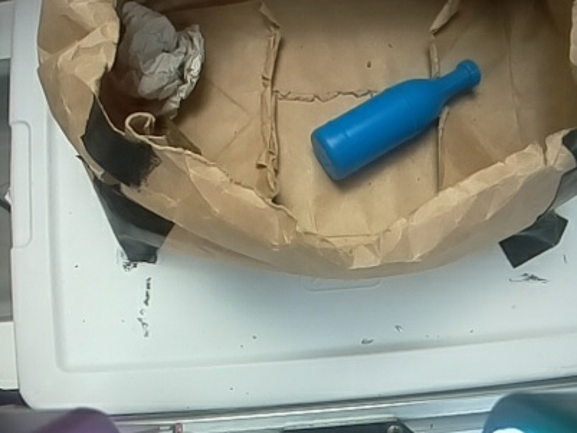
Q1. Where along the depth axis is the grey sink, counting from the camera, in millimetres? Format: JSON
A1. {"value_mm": null}

Q2. Can you tell me which is farther away, pixel column 89, row 12 or pixel column 394, row 406? Format: JSON
A2. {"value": "pixel column 394, row 406"}

